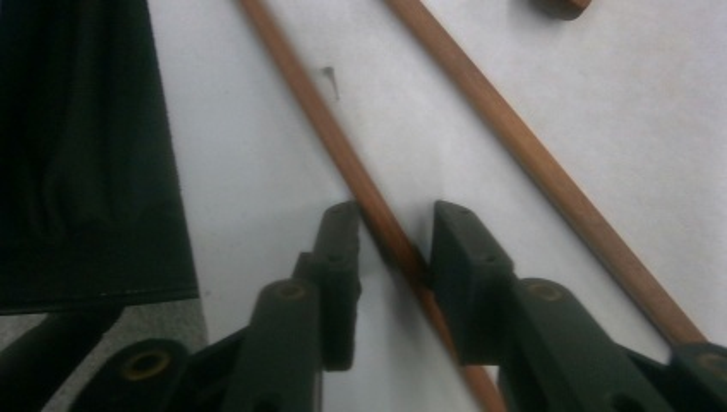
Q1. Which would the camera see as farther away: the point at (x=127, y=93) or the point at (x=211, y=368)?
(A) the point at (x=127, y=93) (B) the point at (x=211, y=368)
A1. A

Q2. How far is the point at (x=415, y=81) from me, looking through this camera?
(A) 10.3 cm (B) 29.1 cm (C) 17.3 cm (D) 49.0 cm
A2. A

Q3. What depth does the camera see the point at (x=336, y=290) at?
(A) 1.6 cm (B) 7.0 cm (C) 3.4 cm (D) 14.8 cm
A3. B

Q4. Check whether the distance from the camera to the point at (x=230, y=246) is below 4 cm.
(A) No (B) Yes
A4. A

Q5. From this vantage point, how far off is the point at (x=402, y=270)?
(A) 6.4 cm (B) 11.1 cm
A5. B

